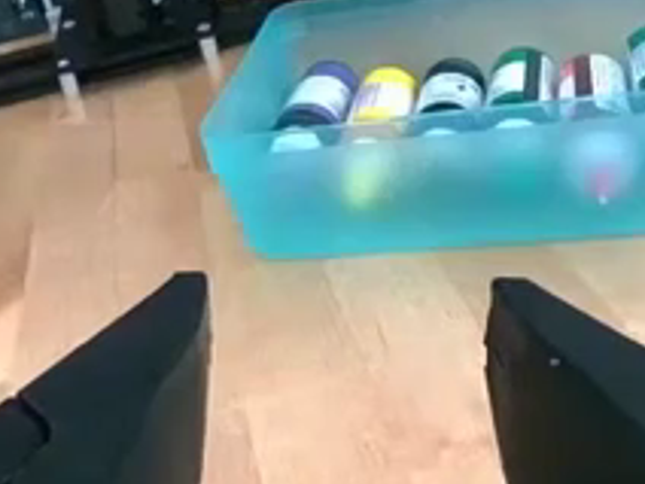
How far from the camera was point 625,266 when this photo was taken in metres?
0.416

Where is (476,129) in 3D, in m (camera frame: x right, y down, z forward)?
(0.062, -0.047, 0.410)

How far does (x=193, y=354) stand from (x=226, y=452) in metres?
0.281

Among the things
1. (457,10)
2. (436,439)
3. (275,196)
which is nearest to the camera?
(436,439)

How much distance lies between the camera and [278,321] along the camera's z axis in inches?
16.71

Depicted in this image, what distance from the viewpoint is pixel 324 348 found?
0.404m

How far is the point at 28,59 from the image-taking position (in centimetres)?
76.5

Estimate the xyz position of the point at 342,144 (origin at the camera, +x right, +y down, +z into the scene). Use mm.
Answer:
(8, -42, 419)

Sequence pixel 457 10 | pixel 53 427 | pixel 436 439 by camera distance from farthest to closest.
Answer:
pixel 457 10
pixel 436 439
pixel 53 427

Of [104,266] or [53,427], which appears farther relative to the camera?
[104,266]

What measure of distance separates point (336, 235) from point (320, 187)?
2.8 cm

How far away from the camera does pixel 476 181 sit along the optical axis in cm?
42.5

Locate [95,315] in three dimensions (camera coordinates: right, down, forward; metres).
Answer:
(-0.105, 0.033, 0.455)

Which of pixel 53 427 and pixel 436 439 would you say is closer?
pixel 53 427

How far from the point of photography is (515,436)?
0.325 feet

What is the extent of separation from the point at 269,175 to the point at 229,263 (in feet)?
0.198

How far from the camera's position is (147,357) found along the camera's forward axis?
0.272ft

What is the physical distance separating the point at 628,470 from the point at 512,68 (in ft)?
1.504

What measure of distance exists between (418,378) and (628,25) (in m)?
0.280

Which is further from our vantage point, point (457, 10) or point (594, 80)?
point (457, 10)

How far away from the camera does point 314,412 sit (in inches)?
14.58

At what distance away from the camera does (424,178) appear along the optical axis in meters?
0.426

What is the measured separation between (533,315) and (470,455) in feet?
0.829
